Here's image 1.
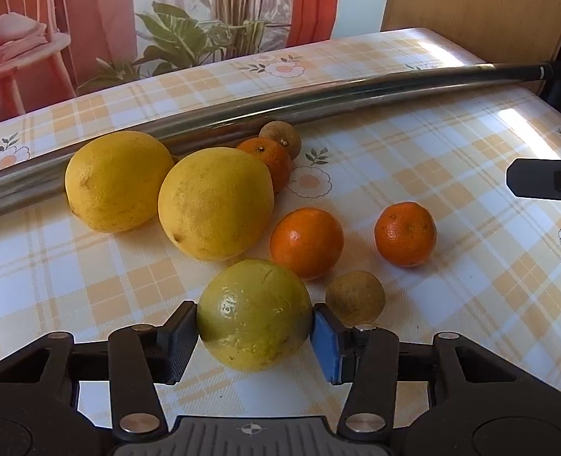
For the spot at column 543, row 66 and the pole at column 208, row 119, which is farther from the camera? the spot at column 543, row 66
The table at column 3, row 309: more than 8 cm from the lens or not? yep
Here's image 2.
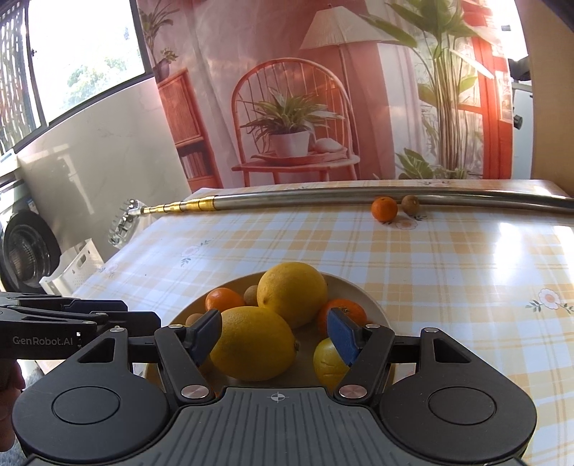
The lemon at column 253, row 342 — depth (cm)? 16.4 cm
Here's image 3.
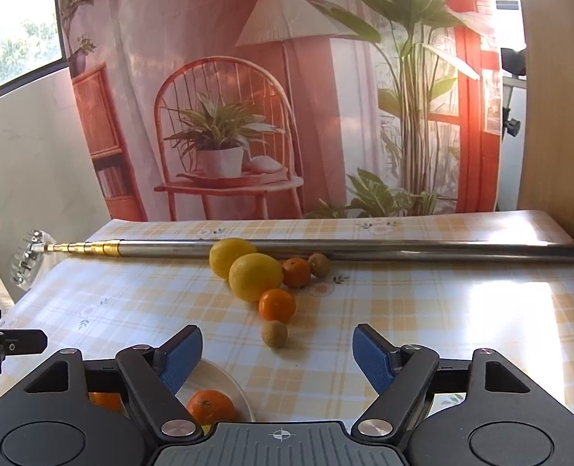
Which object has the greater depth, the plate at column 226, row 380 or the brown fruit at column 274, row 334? the brown fruit
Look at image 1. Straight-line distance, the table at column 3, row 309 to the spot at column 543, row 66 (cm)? 67.4 cm
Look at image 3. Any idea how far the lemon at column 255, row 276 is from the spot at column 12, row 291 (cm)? 139.9 cm
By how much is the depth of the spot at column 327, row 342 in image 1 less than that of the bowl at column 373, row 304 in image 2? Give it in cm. 8.6 cm
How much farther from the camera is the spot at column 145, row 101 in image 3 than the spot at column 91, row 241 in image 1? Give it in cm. 64.6 cm
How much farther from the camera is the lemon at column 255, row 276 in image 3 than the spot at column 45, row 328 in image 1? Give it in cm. 19.9 cm
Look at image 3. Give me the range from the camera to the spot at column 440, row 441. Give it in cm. 4.7 cm
